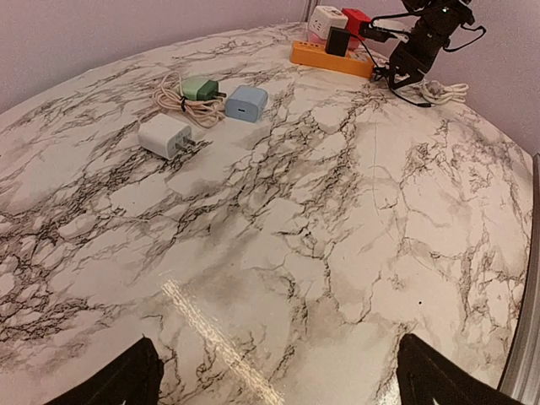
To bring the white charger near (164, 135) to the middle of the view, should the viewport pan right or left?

left

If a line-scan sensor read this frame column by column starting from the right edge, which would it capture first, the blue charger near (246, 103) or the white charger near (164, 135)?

the blue charger

